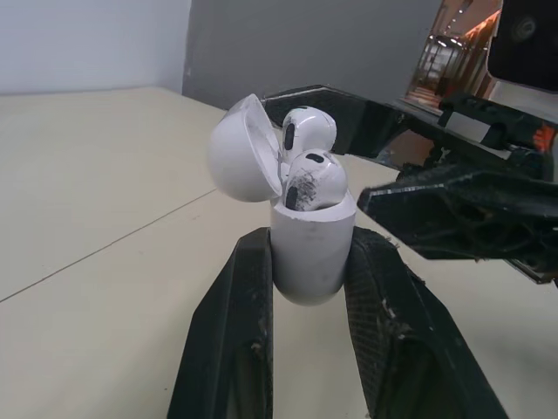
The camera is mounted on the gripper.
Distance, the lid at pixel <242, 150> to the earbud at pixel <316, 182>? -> 1.7 centimeters.
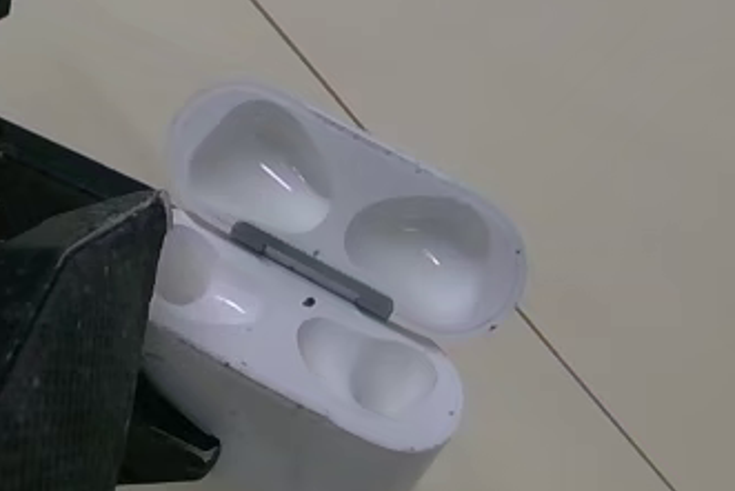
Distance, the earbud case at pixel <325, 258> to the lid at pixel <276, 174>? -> 1.6 centimeters.
